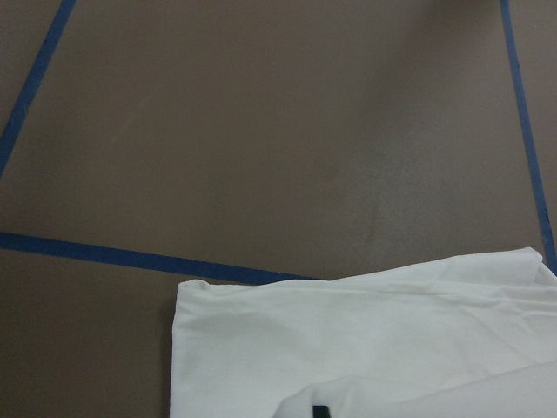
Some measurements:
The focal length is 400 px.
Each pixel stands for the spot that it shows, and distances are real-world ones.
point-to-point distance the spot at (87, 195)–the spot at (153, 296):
8 cm
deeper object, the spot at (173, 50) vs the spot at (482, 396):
the spot at (173, 50)
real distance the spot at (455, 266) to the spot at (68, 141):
28 cm
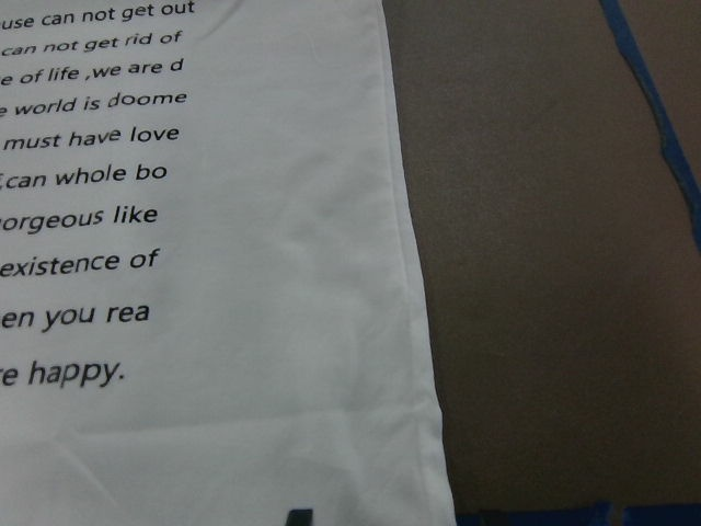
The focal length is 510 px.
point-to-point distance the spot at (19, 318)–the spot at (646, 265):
25 cm
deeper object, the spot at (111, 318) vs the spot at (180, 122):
the spot at (180, 122)
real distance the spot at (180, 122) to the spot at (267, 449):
16 cm
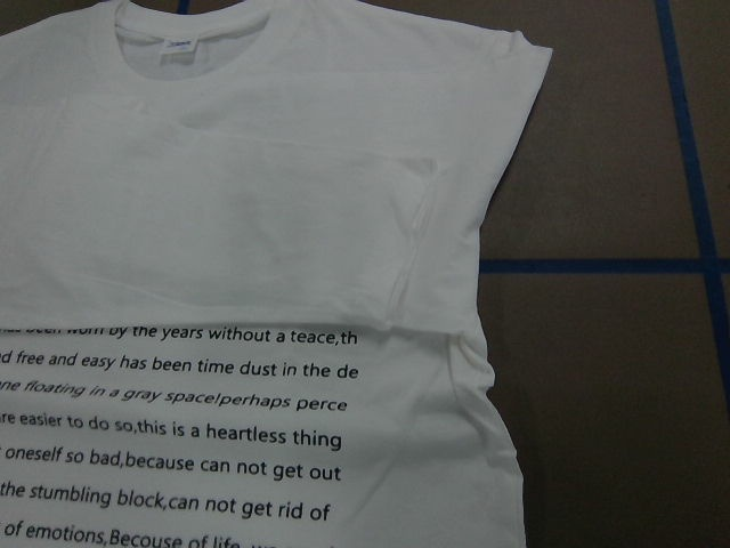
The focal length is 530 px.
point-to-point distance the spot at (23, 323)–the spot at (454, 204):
31 cm
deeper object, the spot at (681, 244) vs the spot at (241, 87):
the spot at (241, 87)
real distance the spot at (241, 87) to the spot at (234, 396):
25 cm
